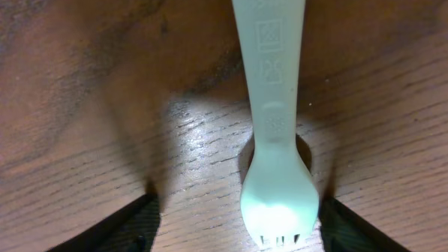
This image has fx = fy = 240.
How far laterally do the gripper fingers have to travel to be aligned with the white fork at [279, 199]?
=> 14 millimeters to the right
